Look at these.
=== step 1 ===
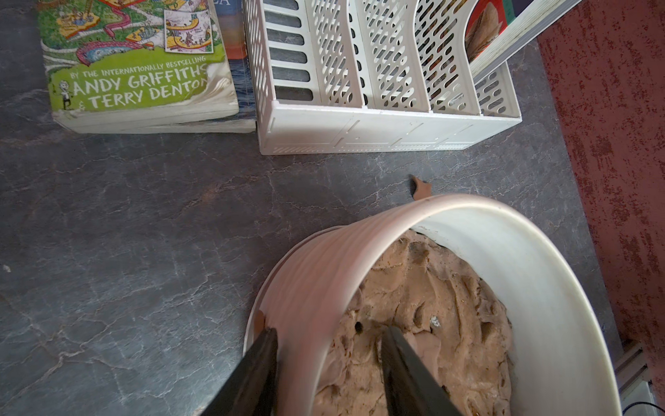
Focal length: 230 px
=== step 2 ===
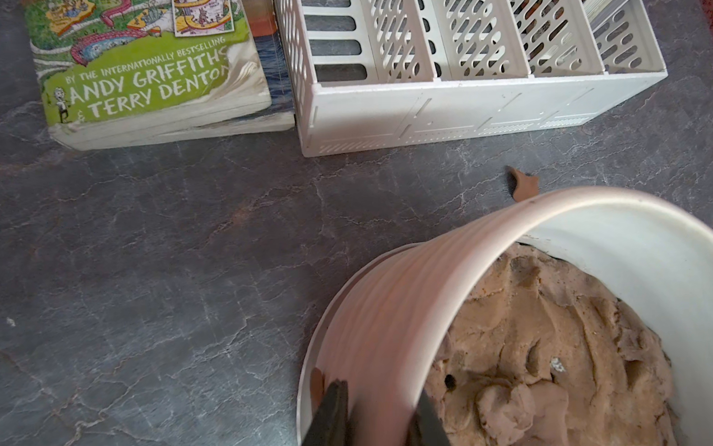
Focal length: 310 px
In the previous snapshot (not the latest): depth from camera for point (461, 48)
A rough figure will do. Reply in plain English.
Close to 11 in.
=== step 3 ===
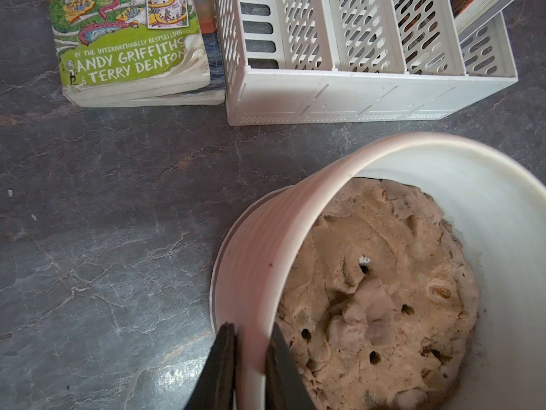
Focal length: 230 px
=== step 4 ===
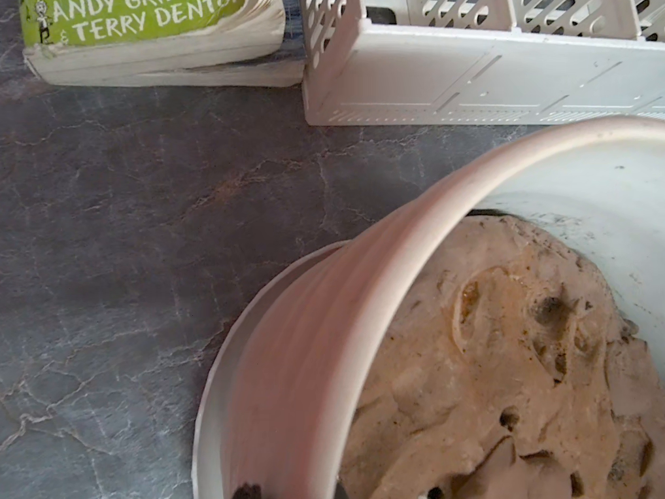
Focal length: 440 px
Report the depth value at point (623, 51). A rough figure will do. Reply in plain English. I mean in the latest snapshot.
Around 10 in.
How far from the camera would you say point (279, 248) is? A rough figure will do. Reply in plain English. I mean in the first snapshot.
Its depth is about 10 in.
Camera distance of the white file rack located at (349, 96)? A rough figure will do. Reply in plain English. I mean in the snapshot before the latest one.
Estimated at 10 in.
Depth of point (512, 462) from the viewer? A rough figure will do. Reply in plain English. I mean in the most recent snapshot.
5 in from the camera.
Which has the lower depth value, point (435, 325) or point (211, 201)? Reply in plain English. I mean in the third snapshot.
The nearer one is point (435, 325).
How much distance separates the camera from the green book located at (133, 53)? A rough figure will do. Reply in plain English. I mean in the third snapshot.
About 8 in.
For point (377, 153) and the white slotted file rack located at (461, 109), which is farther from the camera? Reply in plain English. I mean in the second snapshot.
Point (377, 153), I'd say.
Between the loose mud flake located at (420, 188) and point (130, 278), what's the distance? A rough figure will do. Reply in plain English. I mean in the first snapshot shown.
Approximately 13 in.
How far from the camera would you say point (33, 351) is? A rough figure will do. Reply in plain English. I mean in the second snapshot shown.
I'd estimate 8 in.
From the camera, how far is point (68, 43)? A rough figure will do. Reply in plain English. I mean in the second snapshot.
It's roughly 8 in from the lens.
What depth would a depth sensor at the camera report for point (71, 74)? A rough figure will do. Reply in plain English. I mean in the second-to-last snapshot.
Its depth is about 7 in.
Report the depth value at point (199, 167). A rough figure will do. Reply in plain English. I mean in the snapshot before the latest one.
10 in.
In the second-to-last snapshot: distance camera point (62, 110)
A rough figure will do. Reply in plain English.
That's 8 in.
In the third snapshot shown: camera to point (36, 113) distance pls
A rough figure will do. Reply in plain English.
About 8 in.
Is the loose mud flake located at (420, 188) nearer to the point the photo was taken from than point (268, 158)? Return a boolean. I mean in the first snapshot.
False
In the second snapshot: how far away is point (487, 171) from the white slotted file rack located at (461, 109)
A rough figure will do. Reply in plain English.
Around 4 in.
